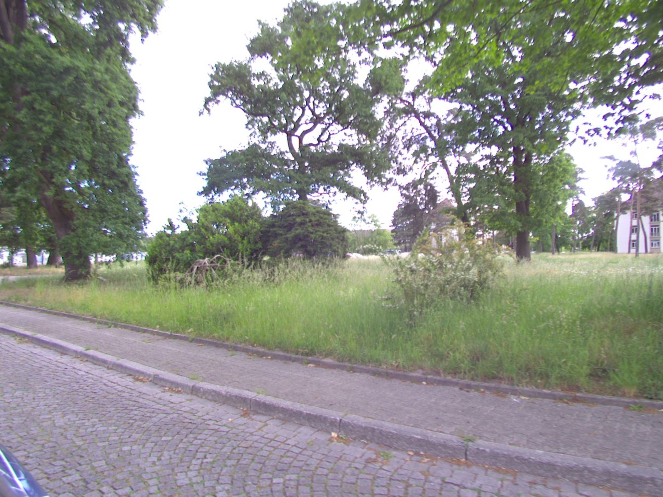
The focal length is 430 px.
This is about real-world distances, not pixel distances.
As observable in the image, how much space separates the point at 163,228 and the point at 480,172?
871 inches

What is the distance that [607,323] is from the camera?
549 cm

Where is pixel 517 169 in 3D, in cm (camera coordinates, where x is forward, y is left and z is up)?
(3324, -1463, 604)

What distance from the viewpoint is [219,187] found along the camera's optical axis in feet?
70.9

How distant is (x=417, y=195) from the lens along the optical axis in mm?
38905

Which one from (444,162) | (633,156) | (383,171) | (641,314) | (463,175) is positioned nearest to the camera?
(641,314)

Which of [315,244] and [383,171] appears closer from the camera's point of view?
[315,244]

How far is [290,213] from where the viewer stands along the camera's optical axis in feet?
53.4

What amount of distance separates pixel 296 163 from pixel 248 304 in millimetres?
15451

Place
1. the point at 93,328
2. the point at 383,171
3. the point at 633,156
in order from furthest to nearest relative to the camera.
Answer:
the point at 633,156, the point at 383,171, the point at 93,328

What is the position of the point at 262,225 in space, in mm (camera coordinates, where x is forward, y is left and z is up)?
(17311, 2745, 889)

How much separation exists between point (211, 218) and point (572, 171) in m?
30.5

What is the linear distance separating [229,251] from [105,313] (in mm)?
6128

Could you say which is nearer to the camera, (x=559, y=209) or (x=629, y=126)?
(x=629, y=126)

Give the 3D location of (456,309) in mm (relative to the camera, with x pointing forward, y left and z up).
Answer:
(6210, -1825, -862)

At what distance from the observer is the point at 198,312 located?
8670mm

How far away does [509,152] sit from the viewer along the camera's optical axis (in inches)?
1174

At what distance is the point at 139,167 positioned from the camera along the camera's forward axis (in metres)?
19.4

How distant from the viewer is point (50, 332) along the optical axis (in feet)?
28.0

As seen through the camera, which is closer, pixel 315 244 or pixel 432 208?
pixel 315 244

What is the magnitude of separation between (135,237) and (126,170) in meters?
4.20

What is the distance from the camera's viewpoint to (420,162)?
113 feet

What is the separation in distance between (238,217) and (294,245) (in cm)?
248
